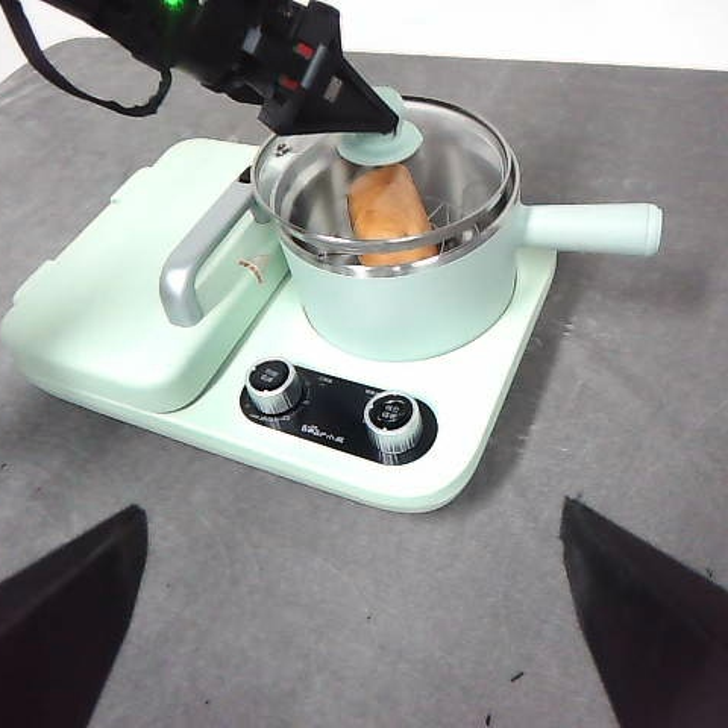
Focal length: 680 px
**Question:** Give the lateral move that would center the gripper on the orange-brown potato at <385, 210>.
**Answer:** I'd say 1.9 cm to the right.

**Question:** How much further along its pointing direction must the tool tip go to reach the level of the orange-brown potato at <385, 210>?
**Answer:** That'd be 31.6 cm.

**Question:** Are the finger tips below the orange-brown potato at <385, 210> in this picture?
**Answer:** Yes.

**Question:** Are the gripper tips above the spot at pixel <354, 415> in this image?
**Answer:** No.

